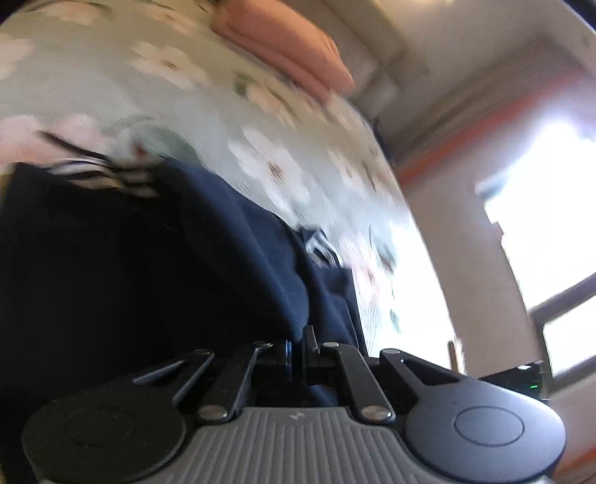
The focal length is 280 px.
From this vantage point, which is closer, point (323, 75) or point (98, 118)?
point (98, 118)

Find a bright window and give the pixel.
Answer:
[539, 208]

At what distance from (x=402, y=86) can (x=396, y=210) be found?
45.77 inches

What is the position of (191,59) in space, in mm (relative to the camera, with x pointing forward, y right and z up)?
(463, -234, 455)

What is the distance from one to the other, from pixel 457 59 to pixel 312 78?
57.27 inches

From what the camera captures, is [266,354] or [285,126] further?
[285,126]

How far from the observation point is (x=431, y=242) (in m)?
1.843

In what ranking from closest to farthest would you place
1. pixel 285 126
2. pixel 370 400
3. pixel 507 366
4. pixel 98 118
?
pixel 370 400, pixel 98 118, pixel 285 126, pixel 507 366

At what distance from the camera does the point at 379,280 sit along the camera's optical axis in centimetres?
61.3

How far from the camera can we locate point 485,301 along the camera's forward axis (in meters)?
1.476

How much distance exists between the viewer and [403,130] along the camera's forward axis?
201.7 centimetres

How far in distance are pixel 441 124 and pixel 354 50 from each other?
3.125ft

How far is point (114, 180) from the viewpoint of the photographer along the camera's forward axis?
8.84 inches

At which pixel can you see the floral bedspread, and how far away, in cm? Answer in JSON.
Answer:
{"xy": [156, 97], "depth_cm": 33.7}

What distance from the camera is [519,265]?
1390 millimetres

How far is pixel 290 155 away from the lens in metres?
0.566

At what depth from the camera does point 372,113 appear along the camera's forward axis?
1694 millimetres

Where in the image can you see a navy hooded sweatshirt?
(156,260)

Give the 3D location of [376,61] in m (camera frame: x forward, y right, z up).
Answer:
(1.342, 0.495, 1.260)

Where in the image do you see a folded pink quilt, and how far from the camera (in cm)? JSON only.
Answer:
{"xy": [282, 44], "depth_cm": 77.3}

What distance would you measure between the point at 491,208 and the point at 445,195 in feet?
1.230
